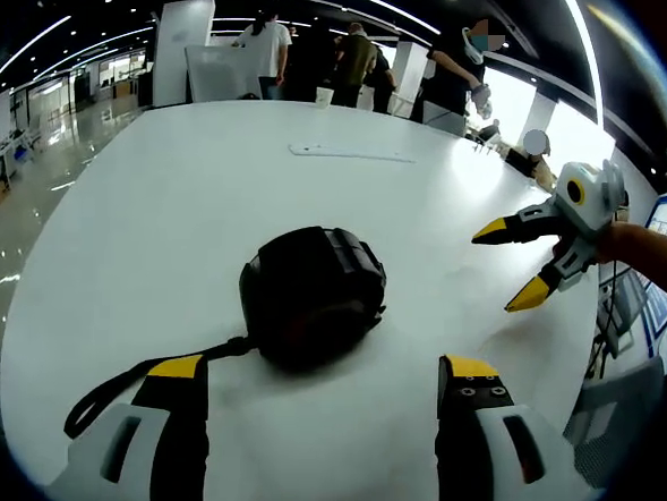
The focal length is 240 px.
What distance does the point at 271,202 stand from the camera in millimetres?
288

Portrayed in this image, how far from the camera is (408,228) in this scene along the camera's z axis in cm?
31.1

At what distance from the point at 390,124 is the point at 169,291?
959 mm

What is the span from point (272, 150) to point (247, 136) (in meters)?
0.101

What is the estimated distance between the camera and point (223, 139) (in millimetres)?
419

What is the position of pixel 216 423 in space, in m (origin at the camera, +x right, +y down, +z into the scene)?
(-0.076, 0.114, 0.112)

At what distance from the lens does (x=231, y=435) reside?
109mm

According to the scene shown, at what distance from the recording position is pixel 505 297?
252mm

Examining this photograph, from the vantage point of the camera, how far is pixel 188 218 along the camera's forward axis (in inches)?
9.37

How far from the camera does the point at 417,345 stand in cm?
18.6

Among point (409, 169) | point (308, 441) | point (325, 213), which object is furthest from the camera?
point (409, 169)

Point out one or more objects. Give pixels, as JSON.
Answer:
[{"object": "thin black strap", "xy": [121, 387]}]

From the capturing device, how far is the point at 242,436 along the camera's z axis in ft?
0.363

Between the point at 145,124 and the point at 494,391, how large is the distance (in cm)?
87.3

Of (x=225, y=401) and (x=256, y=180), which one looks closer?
(x=225, y=401)

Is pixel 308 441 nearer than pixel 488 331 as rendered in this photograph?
Yes

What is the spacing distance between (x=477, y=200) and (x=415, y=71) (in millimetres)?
5507

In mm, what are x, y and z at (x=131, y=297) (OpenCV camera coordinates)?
(-178, 42, 152)
